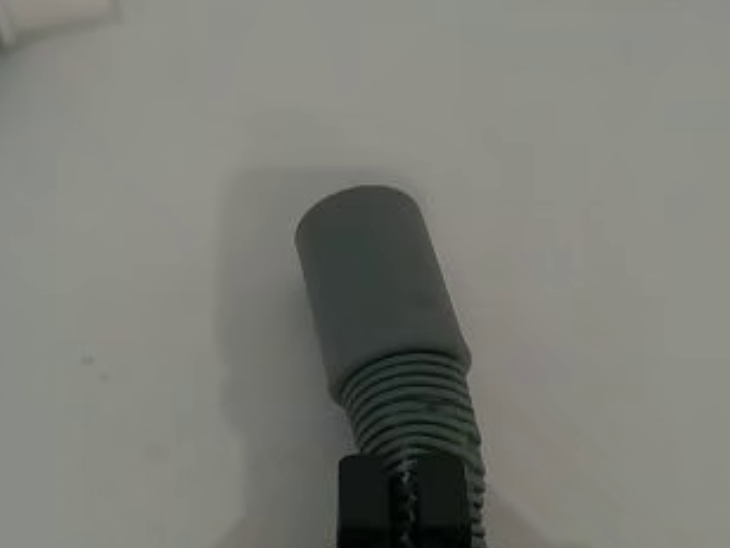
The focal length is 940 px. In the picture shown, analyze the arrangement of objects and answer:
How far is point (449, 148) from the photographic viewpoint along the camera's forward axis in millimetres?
203

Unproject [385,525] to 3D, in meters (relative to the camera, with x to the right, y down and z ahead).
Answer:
(0.003, 0.041, 0.148)

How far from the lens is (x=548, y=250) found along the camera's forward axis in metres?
0.19

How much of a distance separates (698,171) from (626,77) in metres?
0.03

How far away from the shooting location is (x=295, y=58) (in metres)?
0.21

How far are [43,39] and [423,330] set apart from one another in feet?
0.36

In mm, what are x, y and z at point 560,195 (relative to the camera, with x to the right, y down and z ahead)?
(41, -16, 199)

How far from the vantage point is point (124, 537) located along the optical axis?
0.16 m

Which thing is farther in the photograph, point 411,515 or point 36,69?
point 36,69

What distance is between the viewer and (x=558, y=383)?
177 mm

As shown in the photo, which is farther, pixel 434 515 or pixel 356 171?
pixel 356 171

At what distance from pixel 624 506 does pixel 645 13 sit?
0.12 m

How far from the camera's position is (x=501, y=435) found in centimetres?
17.1

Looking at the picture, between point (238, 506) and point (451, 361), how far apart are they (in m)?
0.05

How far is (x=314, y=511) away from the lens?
16.1cm

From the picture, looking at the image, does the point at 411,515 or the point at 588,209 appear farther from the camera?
the point at 588,209

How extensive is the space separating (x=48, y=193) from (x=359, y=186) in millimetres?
63

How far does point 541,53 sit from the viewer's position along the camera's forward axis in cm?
21.8

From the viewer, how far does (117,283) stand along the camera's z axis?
0.598ft

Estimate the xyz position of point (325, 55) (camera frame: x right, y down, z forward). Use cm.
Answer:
(-0.9, -4.8, 21.4)
